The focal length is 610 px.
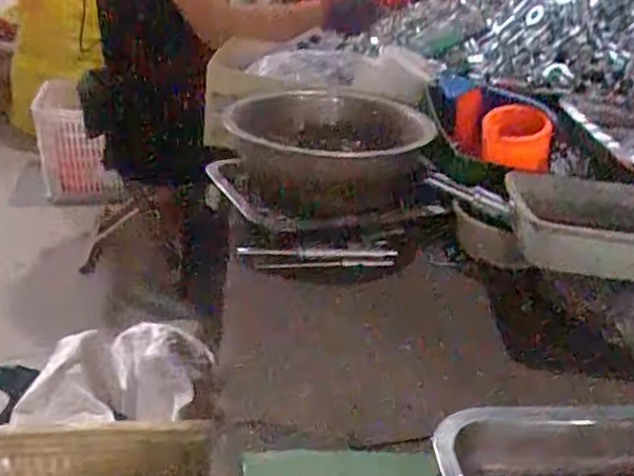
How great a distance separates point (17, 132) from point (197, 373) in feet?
5.32

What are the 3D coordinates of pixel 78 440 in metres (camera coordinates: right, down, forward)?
(-0.312, 0.265, 0.791)

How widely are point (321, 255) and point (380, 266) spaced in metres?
0.06

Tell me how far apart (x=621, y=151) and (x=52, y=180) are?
72.70 inches

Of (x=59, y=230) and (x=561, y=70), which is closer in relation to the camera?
(x=561, y=70)

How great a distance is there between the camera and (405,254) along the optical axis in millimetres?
603

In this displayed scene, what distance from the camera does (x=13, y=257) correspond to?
168.7 cm

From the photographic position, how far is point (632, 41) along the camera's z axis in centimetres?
88.1

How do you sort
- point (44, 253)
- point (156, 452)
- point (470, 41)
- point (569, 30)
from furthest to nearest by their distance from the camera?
1. point (44, 253)
2. point (470, 41)
3. point (569, 30)
4. point (156, 452)

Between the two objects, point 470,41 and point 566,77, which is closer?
point 566,77

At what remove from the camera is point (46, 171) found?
2.03 m

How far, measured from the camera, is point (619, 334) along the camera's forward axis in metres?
0.51

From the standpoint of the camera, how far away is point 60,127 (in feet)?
6.01

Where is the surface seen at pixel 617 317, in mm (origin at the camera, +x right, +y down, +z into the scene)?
(255, 67, 513)

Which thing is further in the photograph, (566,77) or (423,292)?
(566,77)

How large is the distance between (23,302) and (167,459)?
1.11 meters

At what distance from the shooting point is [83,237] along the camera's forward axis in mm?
1613

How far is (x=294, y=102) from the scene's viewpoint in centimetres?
73.1

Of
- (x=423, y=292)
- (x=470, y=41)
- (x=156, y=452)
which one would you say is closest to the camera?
(x=423, y=292)

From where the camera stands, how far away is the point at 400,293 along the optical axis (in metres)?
0.60

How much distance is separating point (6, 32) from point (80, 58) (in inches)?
29.13

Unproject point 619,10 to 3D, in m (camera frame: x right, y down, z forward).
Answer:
(0.453, -0.341, 0.905)

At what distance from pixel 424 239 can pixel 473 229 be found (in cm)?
5.0
